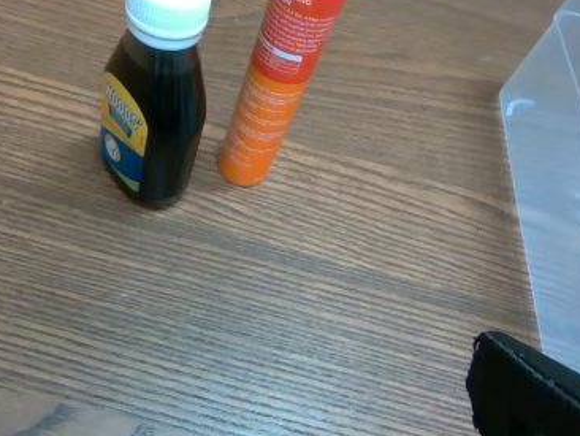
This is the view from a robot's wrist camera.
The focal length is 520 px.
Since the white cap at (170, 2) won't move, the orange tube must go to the left in the image to meet it.
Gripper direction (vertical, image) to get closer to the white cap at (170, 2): up.
